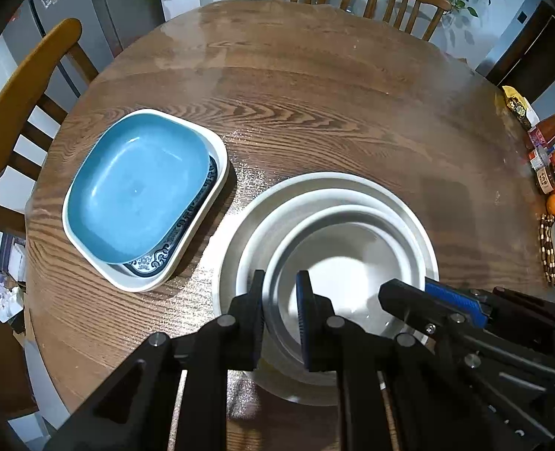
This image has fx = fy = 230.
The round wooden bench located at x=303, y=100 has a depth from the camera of 227 millimetres.
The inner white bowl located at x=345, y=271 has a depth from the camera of 137 millimetres.
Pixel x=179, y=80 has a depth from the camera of 229 millimetres.
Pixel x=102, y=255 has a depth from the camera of 137 millimetres.
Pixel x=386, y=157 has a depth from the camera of 213 millimetres.
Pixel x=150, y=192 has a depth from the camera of 171 millimetres.
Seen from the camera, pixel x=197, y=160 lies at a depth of 169 millimetres.
